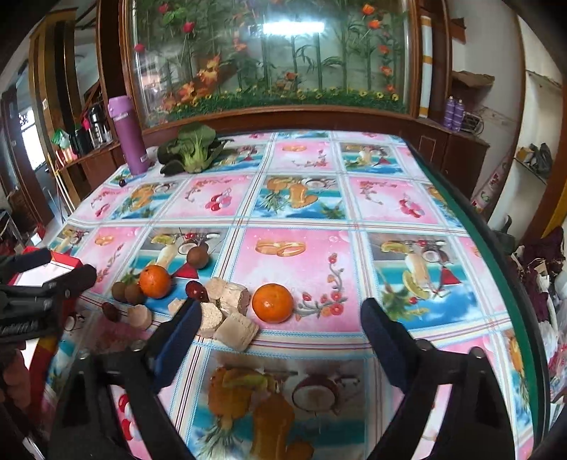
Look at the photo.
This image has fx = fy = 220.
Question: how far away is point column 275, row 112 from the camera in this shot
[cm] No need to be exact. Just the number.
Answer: 107

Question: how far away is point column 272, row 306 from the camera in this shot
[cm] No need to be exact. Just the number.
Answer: 16

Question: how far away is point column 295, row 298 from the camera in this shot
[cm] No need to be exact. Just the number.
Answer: 19

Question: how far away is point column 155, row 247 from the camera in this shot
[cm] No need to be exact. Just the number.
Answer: 25

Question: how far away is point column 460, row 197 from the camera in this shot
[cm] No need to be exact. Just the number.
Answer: 29

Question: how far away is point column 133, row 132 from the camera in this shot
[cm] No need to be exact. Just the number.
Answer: 40

